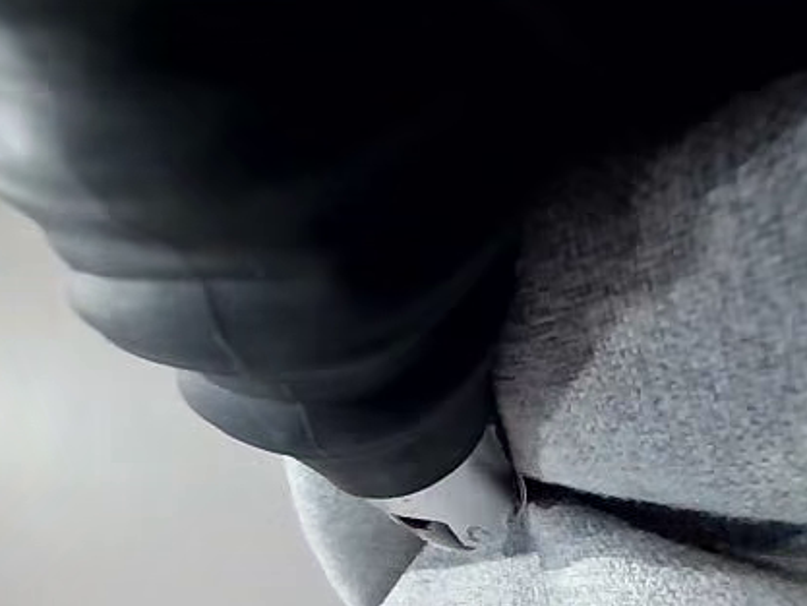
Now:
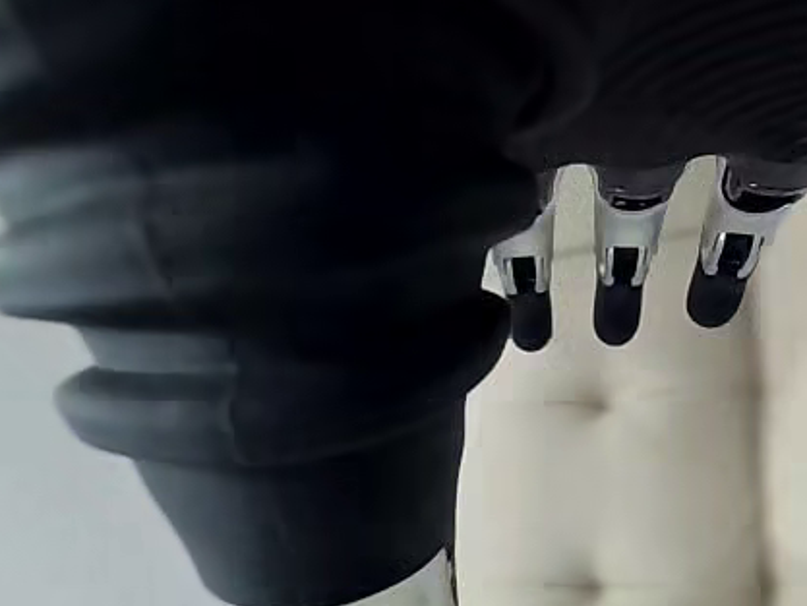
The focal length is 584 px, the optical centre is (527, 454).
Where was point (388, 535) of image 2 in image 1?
on the gripper
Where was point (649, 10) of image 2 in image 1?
on the gripper
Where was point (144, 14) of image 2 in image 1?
on the gripper
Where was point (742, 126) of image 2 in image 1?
on the gripper
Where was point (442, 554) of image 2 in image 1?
on the gripper
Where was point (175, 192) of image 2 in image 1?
on the gripper
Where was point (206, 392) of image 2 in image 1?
on the gripper
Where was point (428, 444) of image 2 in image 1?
on the gripper
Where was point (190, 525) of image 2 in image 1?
on the gripper
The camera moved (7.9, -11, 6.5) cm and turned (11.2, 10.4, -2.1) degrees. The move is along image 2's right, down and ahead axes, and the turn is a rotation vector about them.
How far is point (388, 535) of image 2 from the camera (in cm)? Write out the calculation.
Match in image 1: it moves with the camera, so can't triangulate
Depth by eye ~ 7.3 cm
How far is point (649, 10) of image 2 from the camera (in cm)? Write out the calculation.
Match in image 1: it moves with the camera, so can't triangulate
Depth by eye ~ 6.0 cm
